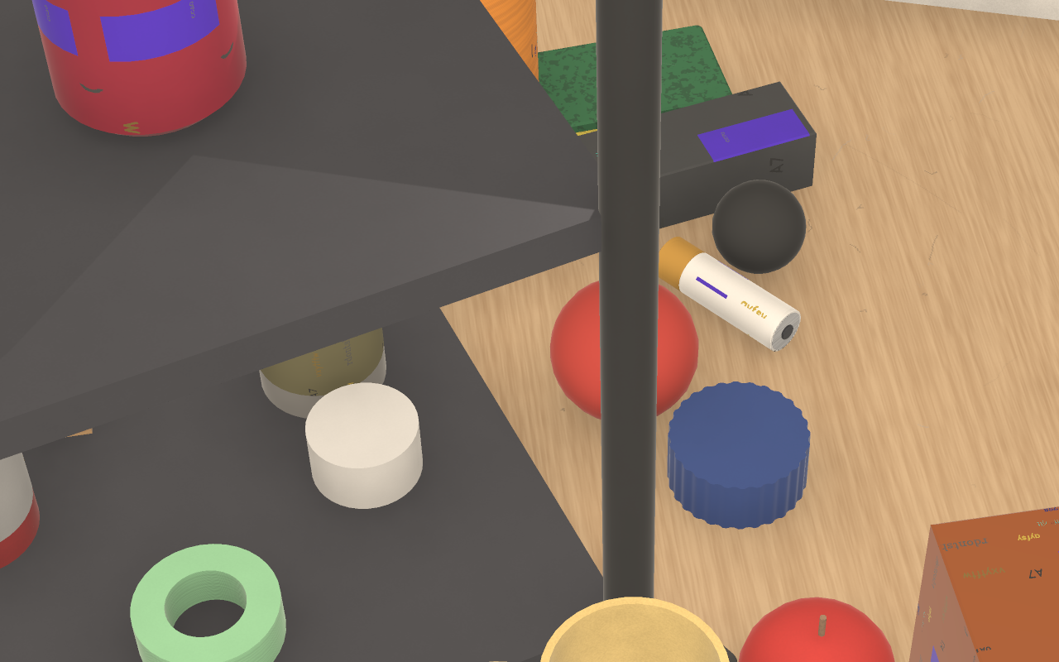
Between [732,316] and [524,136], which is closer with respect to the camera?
[524,136]

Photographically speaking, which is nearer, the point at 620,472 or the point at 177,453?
the point at 620,472

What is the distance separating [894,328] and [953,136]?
13.5 cm

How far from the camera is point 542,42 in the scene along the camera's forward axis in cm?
114.8

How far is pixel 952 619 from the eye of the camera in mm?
710

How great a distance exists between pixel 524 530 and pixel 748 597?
94mm

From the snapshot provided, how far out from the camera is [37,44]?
78.2 cm

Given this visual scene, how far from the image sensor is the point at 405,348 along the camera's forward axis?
0.981m

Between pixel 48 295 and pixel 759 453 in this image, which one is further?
pixel 759 453

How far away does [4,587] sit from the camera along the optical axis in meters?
0.897

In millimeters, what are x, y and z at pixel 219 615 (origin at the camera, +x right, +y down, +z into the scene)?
(-123, 113, 884)

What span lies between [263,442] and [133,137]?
23.0cm

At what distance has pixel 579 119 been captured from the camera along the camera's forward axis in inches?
41.75

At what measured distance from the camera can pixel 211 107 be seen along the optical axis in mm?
742

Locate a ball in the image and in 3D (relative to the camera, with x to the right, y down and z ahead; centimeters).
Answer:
(759, 227), at (10.3, -4.6, 99.7)

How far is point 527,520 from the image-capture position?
91.2 centimetres

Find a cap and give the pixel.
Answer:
(364, 445)

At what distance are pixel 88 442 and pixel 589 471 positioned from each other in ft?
0.701

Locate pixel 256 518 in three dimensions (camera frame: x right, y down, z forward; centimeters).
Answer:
(-11.2, 7.7, 91.8)
